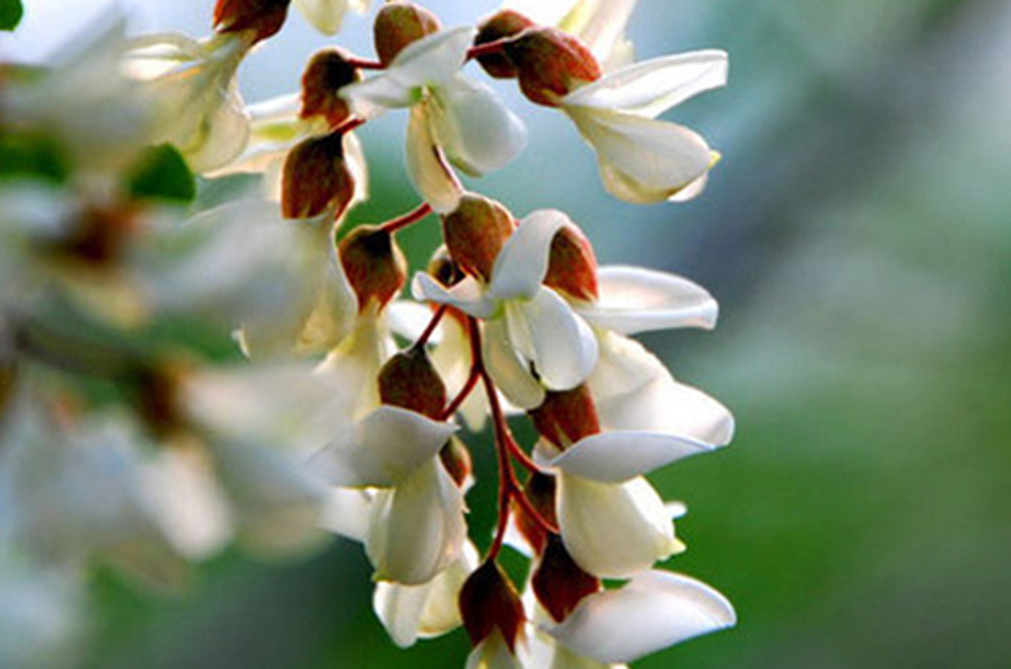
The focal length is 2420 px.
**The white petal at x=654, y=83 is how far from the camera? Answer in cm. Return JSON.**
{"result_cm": 22.6}

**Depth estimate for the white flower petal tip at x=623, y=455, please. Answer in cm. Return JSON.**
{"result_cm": 21.4}

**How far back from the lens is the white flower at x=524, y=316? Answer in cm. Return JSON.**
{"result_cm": 21.6}

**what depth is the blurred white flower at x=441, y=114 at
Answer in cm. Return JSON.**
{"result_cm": 21.4}

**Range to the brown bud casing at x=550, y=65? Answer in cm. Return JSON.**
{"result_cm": 22.6}

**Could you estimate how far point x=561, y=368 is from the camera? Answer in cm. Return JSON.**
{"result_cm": 21.5}

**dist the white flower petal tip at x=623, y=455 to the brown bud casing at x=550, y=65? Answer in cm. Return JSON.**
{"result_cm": 3.9}

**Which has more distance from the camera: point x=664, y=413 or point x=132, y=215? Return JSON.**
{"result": "point x=664, y=413"}

